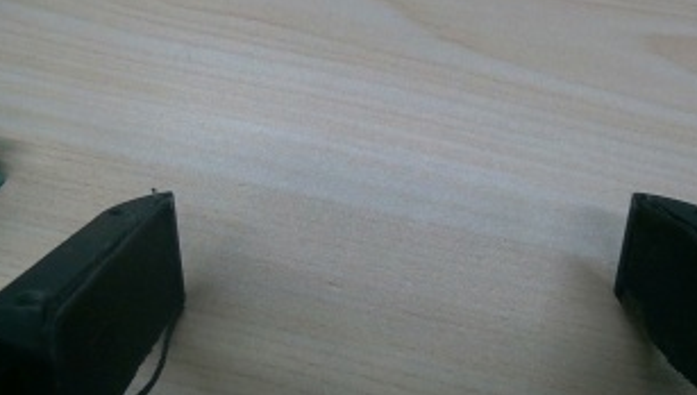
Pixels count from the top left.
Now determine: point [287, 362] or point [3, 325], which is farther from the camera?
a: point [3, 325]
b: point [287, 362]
b: point [287, 362]
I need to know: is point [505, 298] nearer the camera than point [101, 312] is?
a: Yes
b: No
b: No
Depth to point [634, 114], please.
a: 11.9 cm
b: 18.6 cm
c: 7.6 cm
a: 11.9 cm
